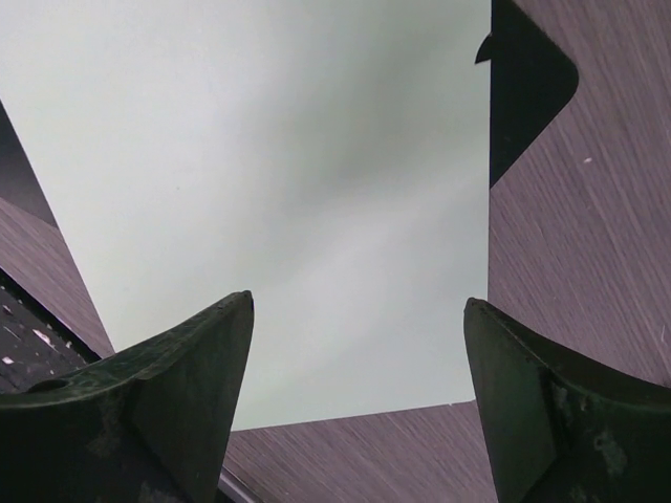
<question>The surface at x=324, y=394 is it farther from camera than the surface at x=57, y=94?</question>
<answer>Yes</answer>
<question>If I'm looking through this camera, how far away is the surface at x=42, y=151?</question>
<answer>~22.0 centimeters</answer>
<question>Relative to the camera, is the surface at x=247, y=399 farther off than the surface at x=594, y=446?</question>
<answer>Yes</answer>
<question>From where this photo was taken, how far away is the surface at x=393, y=449?</question>
<answer>~30.8 centimeters</answer>
<question>How far does the surface at x=324, y=394 sit from the surface at x=57, y=94?</question>
<answer>~21.3 centimeters</answer>
<question>Using depth, how far is the surface at x=393, y=449 from the surface at x=594, y=446?</question>
<answer>~26.7 centimeters</answer>
